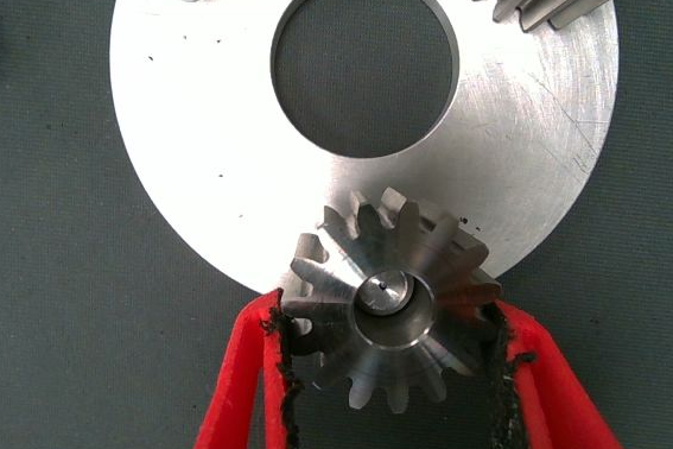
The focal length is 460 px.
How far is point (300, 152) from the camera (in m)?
0.12
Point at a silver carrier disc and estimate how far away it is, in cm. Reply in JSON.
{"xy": [240, 183], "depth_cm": 12.4}
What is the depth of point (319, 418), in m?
0.14
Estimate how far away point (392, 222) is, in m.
0.09
